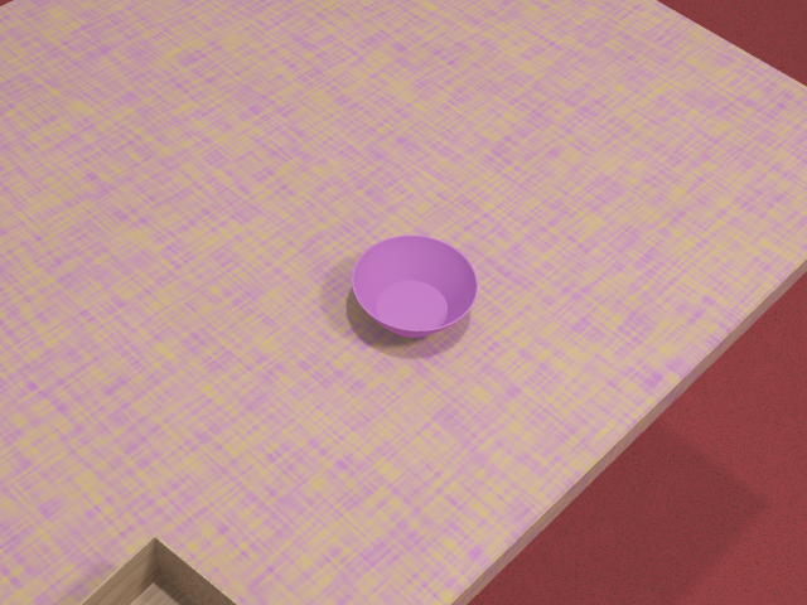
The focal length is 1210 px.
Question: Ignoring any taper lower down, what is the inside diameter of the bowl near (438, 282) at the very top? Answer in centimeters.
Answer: 7.9 centimeters

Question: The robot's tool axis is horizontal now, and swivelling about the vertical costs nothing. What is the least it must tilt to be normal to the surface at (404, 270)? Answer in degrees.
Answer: 34 deg

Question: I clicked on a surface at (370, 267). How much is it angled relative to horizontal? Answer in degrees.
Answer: 60 deg

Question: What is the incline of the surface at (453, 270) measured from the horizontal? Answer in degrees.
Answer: 59 deg

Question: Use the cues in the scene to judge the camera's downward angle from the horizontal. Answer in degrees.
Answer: 50 deg

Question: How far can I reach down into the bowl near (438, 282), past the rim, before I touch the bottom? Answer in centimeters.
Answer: 2.7 centimeters

